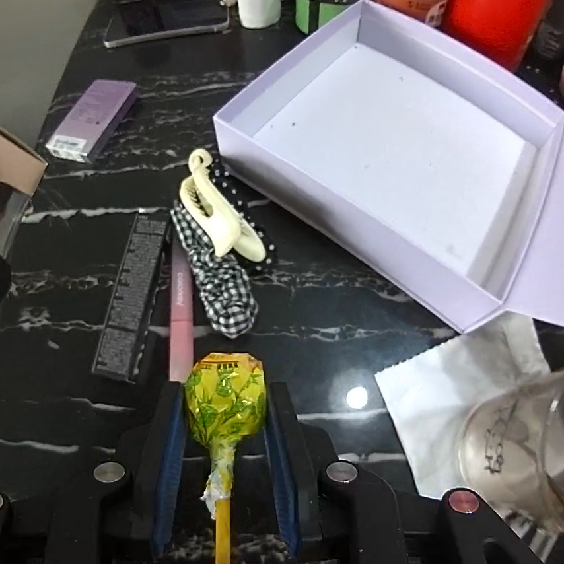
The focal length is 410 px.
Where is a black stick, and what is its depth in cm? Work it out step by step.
Location: (131, 290)
Edges: (113, 289), (154, 299)
Apparent size = √((154 − 113)² + (299 − 289)²) = 42 px
True size ≈ 2.8 cm
Depth = focal length × true size ÷ apparent size = 410 × 2.8 ÷ 42 = 27.3 cm
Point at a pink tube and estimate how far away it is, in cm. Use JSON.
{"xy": [179, 312], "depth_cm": 25.7}
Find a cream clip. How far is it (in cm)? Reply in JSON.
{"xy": [217, 212], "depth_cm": 24.5}
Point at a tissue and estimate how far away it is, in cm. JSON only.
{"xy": [439, 397], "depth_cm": 22.9}
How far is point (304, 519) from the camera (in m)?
0.064
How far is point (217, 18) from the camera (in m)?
0.379
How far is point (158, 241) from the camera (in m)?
0.270
